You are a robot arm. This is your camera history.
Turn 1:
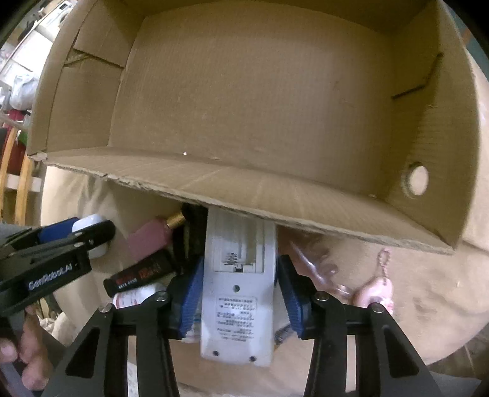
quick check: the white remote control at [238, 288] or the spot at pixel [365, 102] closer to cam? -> The white remote control at [238, 288].
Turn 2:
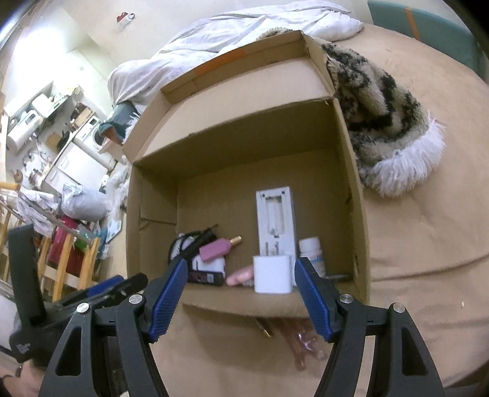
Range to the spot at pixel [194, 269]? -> ~25.9 cm.
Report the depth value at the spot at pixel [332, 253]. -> ~20.2 cm.
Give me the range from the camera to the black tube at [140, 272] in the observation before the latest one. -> ~13.2 cm.
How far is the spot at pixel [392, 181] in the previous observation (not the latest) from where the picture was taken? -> ~11.7 cm.
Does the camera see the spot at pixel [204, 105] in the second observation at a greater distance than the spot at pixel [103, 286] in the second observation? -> Yes.
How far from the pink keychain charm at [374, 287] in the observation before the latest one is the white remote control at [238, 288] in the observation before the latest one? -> ~11.5 cm.
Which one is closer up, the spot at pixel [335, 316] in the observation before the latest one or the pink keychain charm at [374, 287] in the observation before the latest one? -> The spot at pixel [335, 316] in the observation before the latest one.
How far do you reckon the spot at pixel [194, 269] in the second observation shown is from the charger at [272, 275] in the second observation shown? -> ~12.5 cm.
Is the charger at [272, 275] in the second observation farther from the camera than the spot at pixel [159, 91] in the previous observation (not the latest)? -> Yes.
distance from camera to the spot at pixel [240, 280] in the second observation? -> ~21.6 cm.
